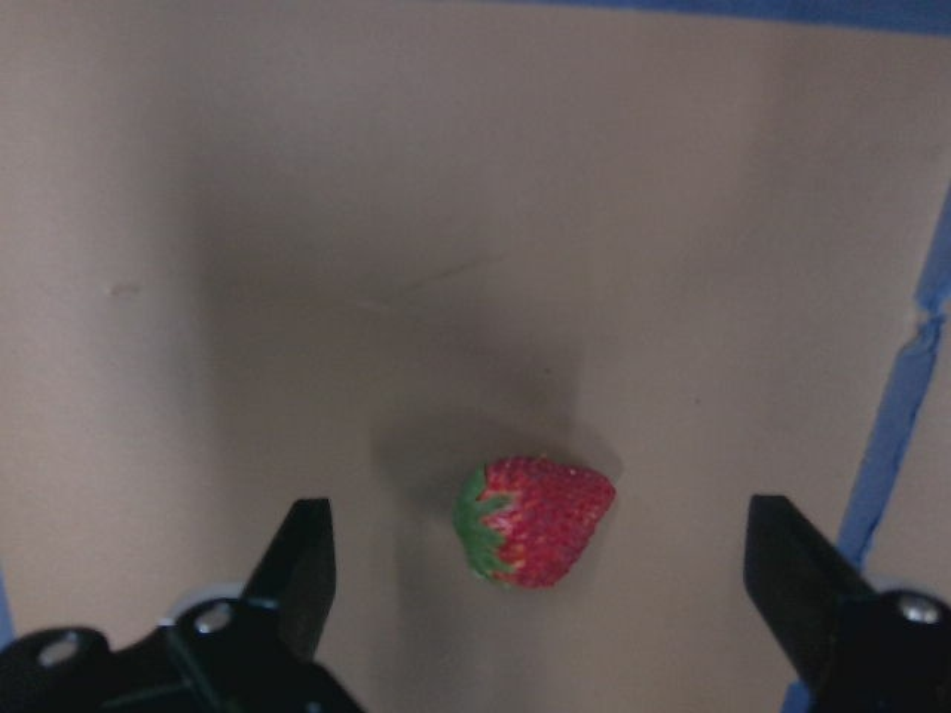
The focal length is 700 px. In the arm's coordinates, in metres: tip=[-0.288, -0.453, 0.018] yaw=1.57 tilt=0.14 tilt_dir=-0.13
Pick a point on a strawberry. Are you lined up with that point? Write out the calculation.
Strawberry: pixel (526, 513)
Spot straight below the gripper: (537, 522)
Error right in the picture: about -0.002 m
Error up in the picture: about 0.005 m
Picture right, in the arm's axes = (cos(yaw), sin(yaw)) = (cos(1.57), sin(1.57)) = (0.001, 1.000)
Picture up, in the arm's axes = (-sin(yaw), cos(yaw)) = (-1.000, 0.001)
Move = error right * picture right + error up * picture up = -0.002 * (0.001, 1.000) + 0.005 * (-1.000, 0.001) = (-0.005, -0.002) m
Goal = tip + move = (-0.288, -0.453) + (-0.005, -0.002) = (-0.293, -0.455) m
Distance to move = sqrt((-0.005)^2 + (-0.002)^2) = 0.005 m
Lined up (within 0.02 m)? 0.005 < 0.02, so yes
